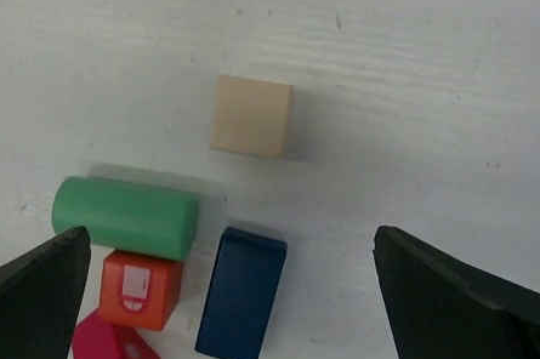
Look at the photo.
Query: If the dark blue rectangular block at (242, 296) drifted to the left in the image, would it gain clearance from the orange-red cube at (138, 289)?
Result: No
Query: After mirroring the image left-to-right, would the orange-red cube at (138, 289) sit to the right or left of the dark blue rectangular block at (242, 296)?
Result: Right
